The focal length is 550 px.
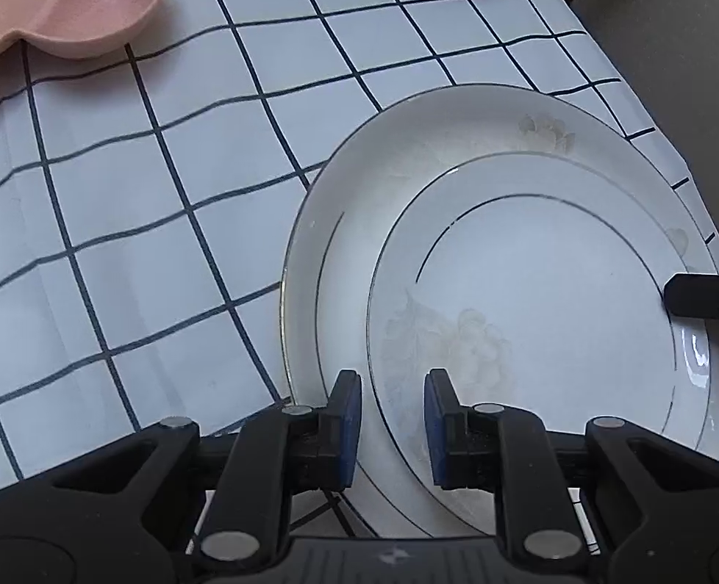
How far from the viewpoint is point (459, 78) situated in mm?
252

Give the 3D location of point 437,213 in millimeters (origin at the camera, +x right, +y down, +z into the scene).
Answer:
(29, -29, 198)

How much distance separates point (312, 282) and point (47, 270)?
0.09m

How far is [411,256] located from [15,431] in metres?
0.15

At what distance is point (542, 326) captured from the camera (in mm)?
200

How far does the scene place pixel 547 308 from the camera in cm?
20.3

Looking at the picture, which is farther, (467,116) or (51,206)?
(467,116)

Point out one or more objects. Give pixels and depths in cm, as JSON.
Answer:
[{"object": "large plate", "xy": [436, 151], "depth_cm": 20.0}, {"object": "small plate", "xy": [545, 292], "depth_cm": 20.4}]

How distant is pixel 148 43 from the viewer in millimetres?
206

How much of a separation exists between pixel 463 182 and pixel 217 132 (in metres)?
0.10

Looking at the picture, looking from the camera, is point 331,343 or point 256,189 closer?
point 331,343

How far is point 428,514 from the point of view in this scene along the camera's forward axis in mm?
159

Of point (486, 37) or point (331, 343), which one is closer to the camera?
point (331, 343)

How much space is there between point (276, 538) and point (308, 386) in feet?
0.32

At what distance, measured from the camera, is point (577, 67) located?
11.25 inches

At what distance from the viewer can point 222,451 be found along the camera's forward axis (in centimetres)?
9.7

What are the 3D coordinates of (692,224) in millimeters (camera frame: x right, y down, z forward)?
(157, -30, 223)

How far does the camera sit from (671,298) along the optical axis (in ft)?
0.68
